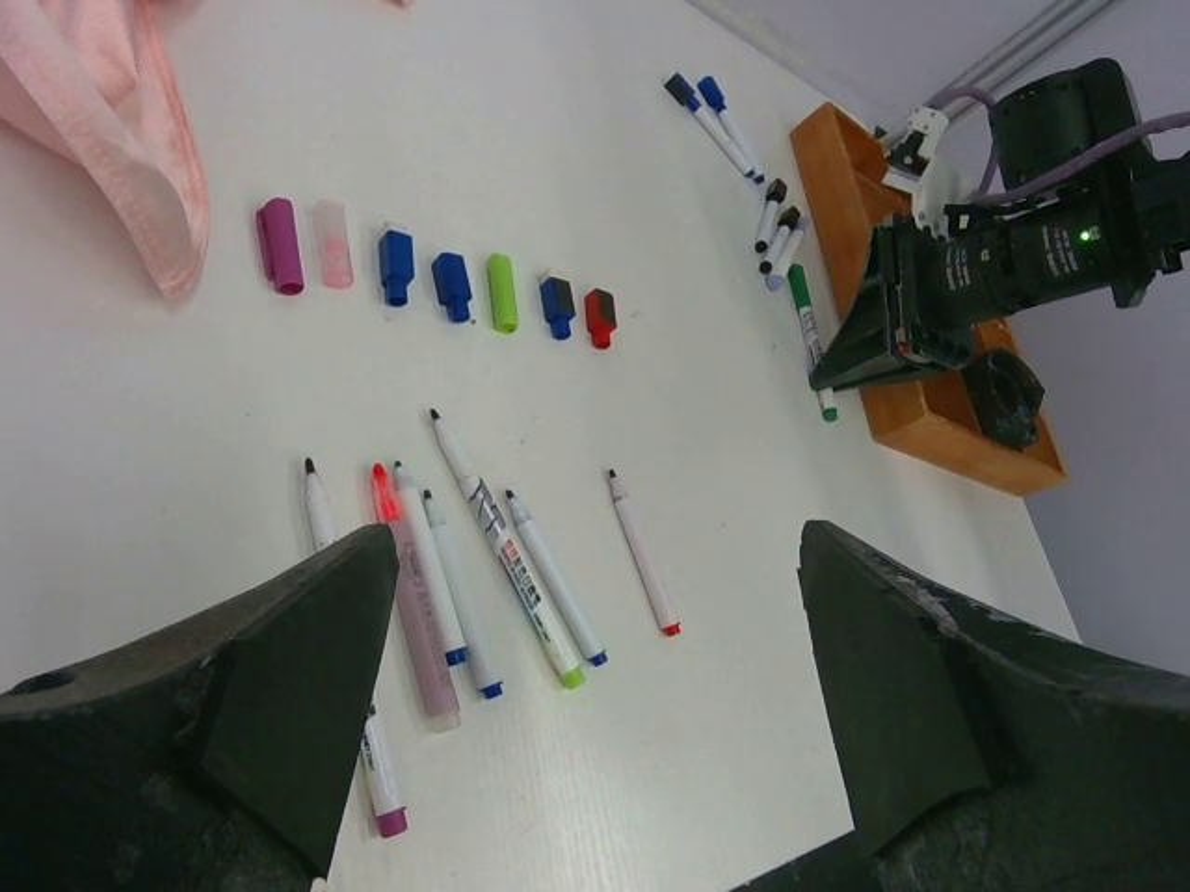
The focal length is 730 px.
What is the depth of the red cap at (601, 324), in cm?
41.4
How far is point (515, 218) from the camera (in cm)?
40.9
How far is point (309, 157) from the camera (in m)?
0.334
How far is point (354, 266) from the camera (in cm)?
32.6
